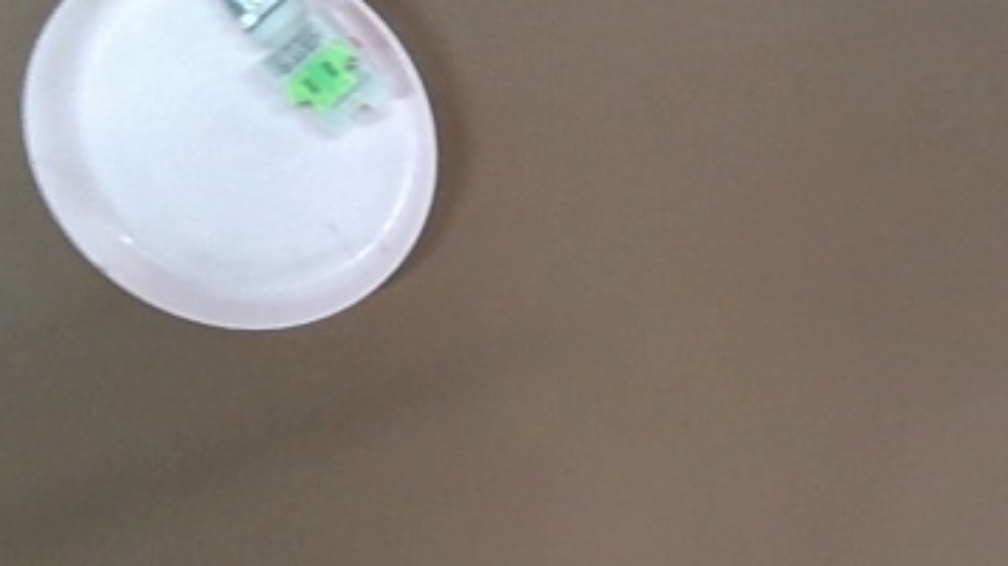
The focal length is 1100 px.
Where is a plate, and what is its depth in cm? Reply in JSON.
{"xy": [243, 212], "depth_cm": 53.5}
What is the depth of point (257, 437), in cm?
58.8
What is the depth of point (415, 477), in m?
0.608
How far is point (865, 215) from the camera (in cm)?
57.2
